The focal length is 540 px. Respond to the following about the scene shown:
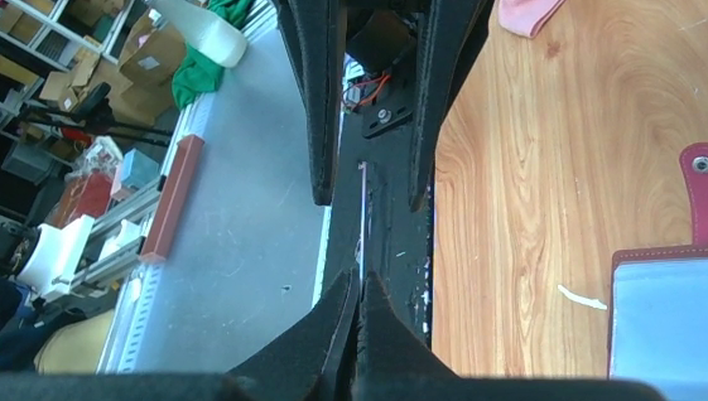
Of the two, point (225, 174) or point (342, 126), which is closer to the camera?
point (342, 126)

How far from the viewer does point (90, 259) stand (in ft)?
3.17

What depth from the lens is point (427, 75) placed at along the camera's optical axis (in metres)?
0.14

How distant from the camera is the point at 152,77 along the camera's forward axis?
3.44m

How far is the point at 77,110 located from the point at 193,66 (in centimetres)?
291.5

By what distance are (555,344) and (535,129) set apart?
0.16m

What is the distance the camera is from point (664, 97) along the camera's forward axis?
1.091ft

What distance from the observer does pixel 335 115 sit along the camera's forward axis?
0.14m

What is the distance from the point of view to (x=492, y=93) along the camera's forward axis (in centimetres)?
44.9

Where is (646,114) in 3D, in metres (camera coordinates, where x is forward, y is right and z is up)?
(0.337, 0.187, 0.055)

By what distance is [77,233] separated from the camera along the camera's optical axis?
100.2cm

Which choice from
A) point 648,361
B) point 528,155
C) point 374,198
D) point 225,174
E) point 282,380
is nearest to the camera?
point 282,380

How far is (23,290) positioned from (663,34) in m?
1.06

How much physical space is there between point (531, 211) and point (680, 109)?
0.361ft

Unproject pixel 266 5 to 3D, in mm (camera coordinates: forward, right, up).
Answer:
(961, -150, 340)

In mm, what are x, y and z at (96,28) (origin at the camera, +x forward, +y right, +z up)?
(4250, -1958, 1314)

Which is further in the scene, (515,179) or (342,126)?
(342,126)

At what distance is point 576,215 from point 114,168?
11.836ft

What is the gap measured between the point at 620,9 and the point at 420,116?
1.083ft

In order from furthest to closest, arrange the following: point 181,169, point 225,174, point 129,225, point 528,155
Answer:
point 129,225
point 181,169
point 225,174
point 528,155

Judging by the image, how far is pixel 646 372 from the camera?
0.26 m

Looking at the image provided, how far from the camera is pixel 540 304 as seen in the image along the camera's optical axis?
1.080 feet

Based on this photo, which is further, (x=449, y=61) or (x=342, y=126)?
(x=342, y=126)
